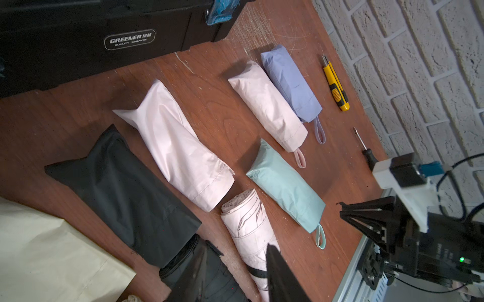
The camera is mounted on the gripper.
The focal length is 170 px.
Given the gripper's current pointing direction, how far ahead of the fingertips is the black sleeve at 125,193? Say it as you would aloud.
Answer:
ten centimetres
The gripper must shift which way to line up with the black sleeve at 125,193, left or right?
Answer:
left
